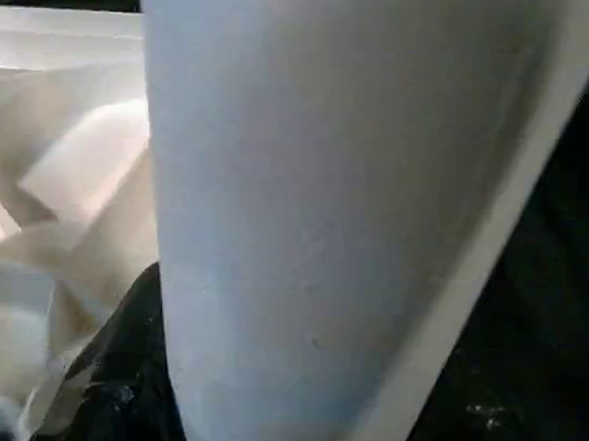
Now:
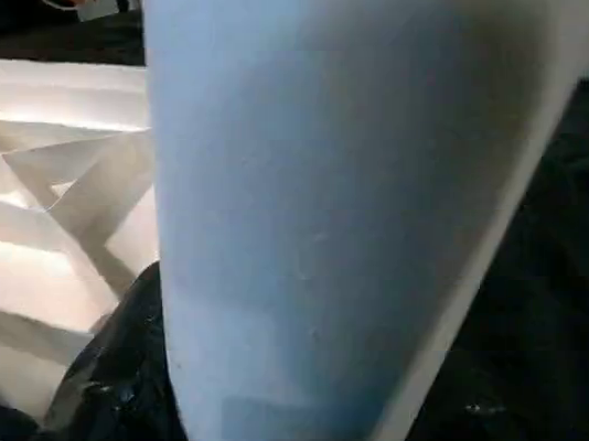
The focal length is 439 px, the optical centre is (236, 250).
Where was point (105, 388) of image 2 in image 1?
on the gripper
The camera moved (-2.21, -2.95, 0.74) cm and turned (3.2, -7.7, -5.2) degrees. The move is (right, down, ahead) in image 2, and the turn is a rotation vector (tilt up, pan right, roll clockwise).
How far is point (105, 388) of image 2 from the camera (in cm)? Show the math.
Match in image 1: it moves with the camera, so can't triangulate
Estimated depth ~ 6.3 cm
